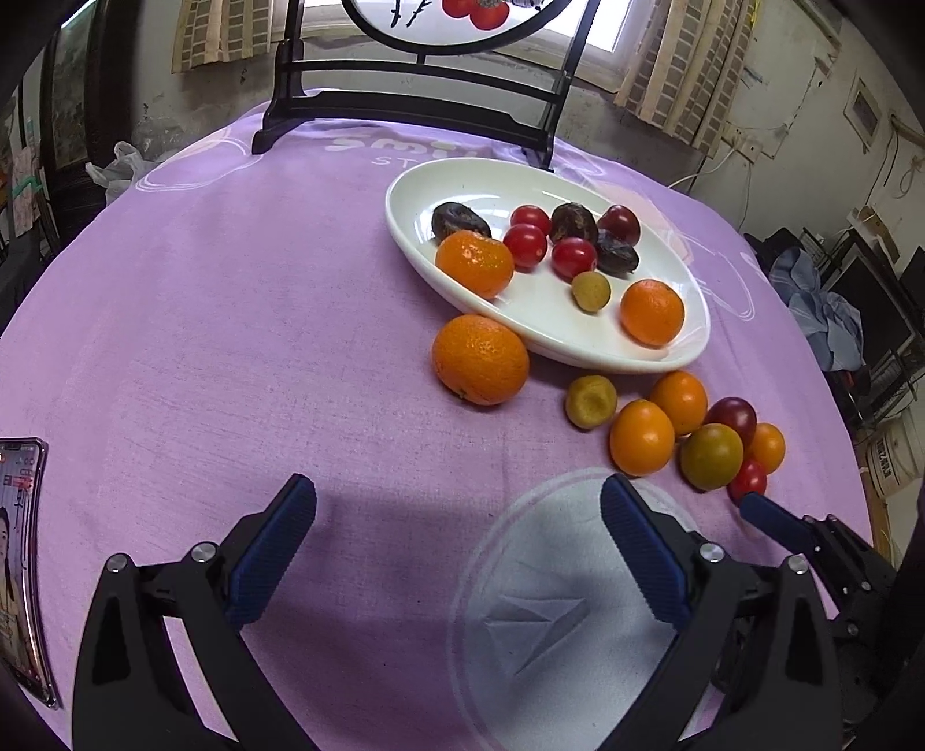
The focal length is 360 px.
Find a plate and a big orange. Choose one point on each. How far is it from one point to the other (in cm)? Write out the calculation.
Plate: at (537, 306), depth ≈ 21.2 cm
Big orange: at (480, 358), depth ≈ 14.5 cm
Difference across the image ≈ 5.4 cm
Depth difference = 21.2 - 14.5 = 6.7 cm
Straight-line distance = √(difference across the image² + depth difference²) = √(5.4² + 6.7²) = 8.6 cm
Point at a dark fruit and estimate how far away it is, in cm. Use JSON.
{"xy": [451, 217], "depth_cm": 21.3}
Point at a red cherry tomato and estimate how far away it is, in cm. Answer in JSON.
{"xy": [573, 254], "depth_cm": 22.1}
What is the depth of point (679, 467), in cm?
17.4
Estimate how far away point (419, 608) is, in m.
0.11
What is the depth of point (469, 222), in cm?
21.6
